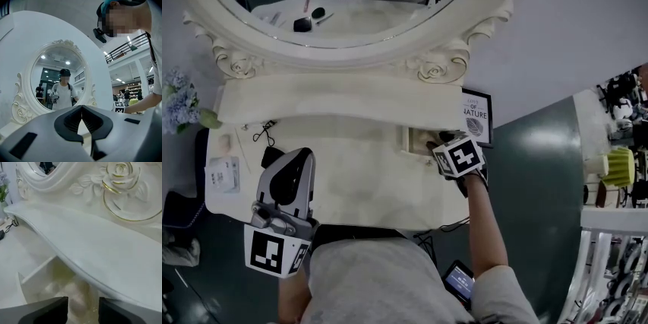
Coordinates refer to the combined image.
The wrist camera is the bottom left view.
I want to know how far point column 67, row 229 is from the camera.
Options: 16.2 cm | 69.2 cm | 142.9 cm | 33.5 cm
16.2 cm
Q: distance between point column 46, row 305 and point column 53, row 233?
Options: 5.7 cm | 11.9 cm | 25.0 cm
11.9 cm
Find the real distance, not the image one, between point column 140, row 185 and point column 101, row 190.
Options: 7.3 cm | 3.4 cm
7.3 cm
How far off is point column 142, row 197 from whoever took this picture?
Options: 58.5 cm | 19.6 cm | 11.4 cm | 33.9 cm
11.4 cm
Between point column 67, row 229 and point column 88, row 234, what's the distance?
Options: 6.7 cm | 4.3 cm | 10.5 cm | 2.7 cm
4.3 cm
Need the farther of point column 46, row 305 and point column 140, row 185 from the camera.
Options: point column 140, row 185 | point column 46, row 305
point column 140, row 185
